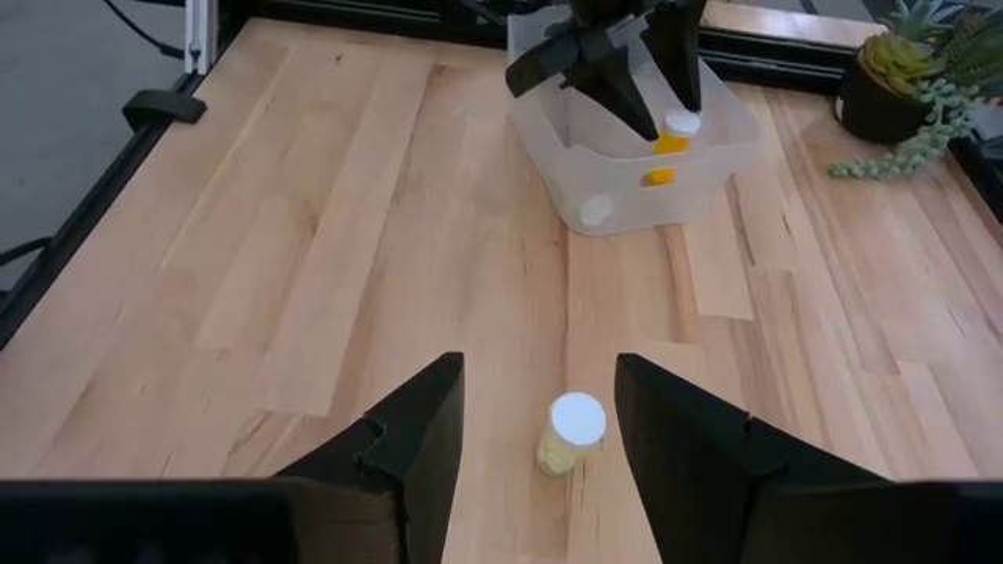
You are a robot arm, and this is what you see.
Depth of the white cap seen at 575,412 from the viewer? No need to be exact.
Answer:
~0.24 m.
